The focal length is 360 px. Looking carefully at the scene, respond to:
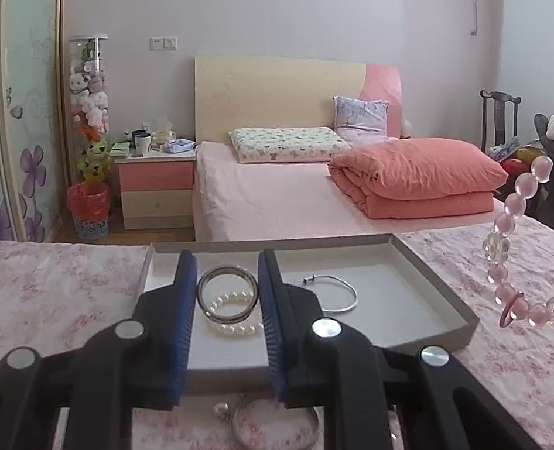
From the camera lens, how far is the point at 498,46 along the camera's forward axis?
8.279 ft

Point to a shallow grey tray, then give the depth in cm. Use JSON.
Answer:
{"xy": [433, 288], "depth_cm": 39.6}

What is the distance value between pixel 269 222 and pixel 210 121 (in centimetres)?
114.6

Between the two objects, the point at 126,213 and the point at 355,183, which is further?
the point at 126,213

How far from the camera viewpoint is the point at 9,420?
43mm

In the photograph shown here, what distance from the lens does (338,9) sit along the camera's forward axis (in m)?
2.15

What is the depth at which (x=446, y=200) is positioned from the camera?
1353 millimetres

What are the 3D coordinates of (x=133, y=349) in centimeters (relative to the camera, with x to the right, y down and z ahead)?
(-2.9, 2.8, 7.0)

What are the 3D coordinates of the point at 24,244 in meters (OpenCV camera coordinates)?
(-0.362, 0.042, 0.431)

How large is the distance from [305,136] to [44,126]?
1.55m

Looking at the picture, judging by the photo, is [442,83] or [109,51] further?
[442,83]

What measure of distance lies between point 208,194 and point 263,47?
1196mm

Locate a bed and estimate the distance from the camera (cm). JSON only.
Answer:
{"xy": [287, 195], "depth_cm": 153.3}

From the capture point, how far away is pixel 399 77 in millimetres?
2458

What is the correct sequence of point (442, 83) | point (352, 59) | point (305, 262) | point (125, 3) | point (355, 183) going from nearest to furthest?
1. point (305, 262)
2. point (355, 183)
3. point (125, 3)
4. point (352, 59)
5. point (442, 83)

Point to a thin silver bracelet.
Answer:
(338, 296)

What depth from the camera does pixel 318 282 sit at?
1.405 feet

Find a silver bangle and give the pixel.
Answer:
(276, 430)

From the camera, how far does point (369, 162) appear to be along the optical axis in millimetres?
1380

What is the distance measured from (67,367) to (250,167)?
1802 mm

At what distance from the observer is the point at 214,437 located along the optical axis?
231 millimetres
